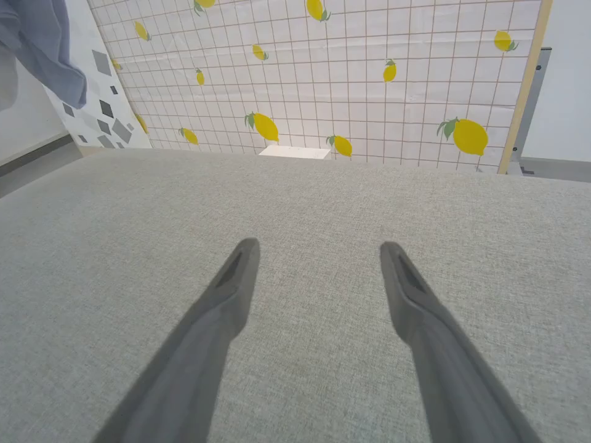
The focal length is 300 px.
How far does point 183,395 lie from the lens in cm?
6.3

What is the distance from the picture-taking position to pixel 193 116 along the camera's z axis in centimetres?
109.4

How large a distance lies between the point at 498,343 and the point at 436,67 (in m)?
0.706

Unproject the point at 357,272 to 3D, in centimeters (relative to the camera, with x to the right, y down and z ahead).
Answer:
(4.5, 3.6, 21.4)

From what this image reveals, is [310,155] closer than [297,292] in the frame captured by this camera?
No

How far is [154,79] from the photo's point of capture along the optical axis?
106.5 cm

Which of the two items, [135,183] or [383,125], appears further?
[383,125]

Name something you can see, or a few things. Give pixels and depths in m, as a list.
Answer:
- tabletop [308,197]: 0.306 m

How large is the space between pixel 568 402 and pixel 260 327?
0.162 metres

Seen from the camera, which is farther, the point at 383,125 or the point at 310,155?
the point at 310,155

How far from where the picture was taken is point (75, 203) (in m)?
0.369

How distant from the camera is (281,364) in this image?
169 mm

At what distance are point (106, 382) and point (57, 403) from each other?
28 mm

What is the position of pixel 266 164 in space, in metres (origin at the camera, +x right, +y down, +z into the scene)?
(-0.037, -0.076, 0.403)

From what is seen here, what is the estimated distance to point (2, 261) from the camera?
0.296 metres

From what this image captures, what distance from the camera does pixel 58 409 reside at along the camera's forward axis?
0.562ft

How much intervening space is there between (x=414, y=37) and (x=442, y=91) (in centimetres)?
14.1

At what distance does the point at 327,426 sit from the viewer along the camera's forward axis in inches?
5.59
